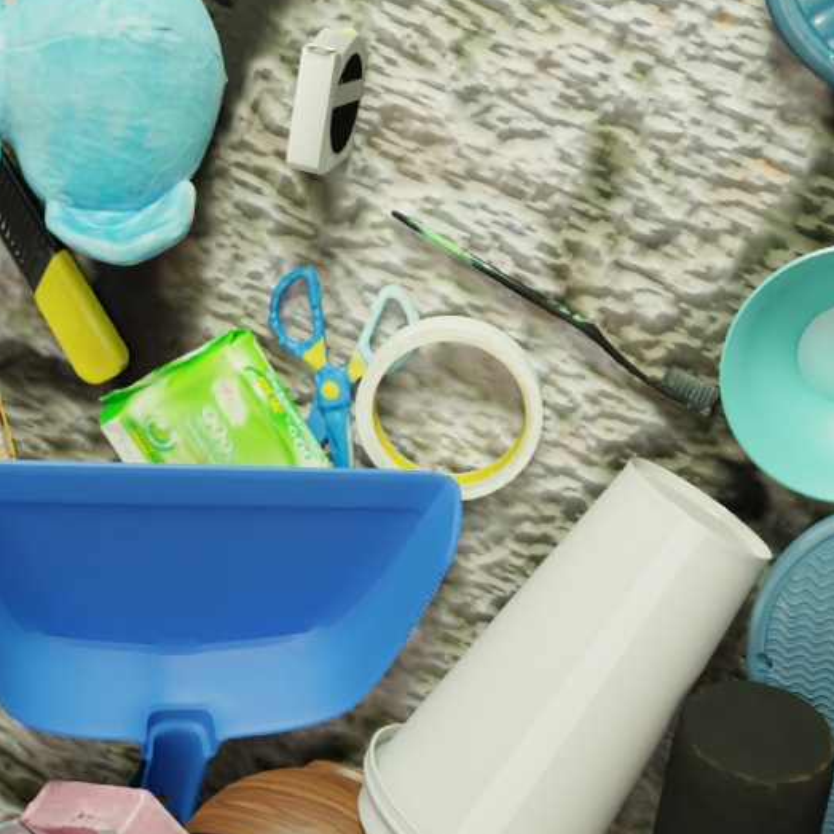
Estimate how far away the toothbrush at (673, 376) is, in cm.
72.3
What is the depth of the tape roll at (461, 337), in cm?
73.8
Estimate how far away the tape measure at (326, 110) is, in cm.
69.1
